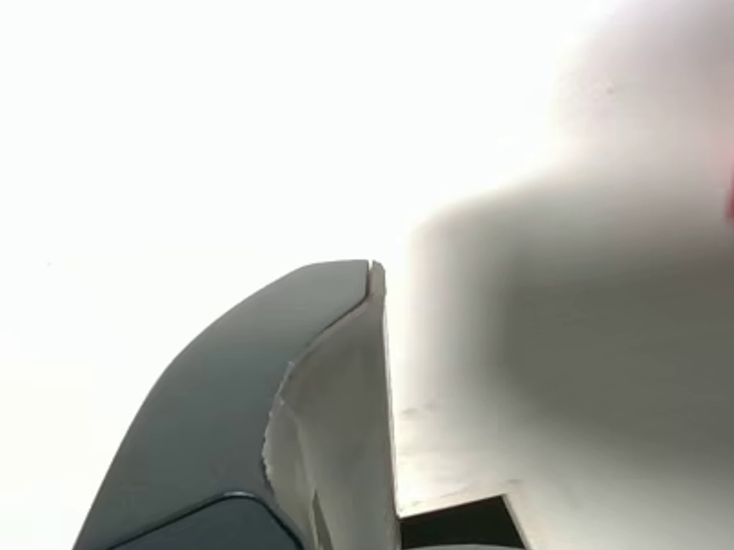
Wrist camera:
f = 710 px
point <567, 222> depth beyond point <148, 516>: 12.2 cm
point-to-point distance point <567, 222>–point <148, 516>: 15.0 cm
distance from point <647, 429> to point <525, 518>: 5.2 cm
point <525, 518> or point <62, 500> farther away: point <62, 500>
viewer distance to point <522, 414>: 21.9 cm
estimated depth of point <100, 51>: 20.5 cm
